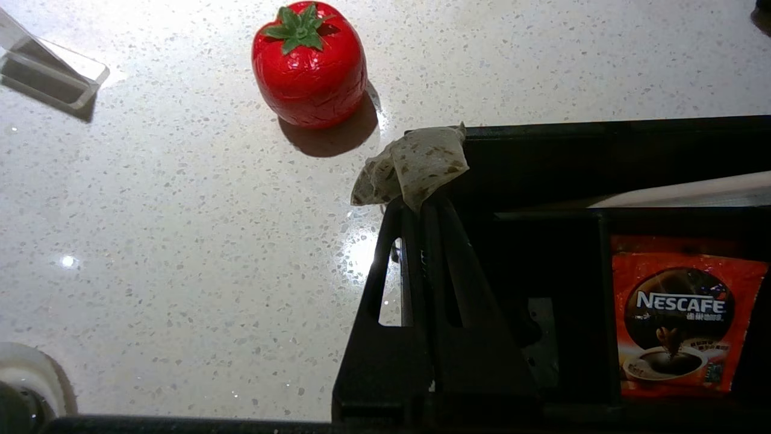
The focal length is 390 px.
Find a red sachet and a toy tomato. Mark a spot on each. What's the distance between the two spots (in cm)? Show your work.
Red sachet: at (684, 317), depth ≈ 17.2 cm
Toy tomato: at (309, 62), depth ≈ 22.5 cm
Gap in the image plane ≈ 22.5 cm
Depth gap = 22.5 − 17.2 = 5.3 cm
Distance = √(gap in the image plane² + depth gap²) = √(22.5² + 5.3²) = 23.1 cm
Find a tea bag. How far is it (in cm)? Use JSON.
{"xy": [412, 165], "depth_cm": 11.0}
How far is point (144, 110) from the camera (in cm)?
30.5
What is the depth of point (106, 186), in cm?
28.4
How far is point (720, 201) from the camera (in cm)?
15.9
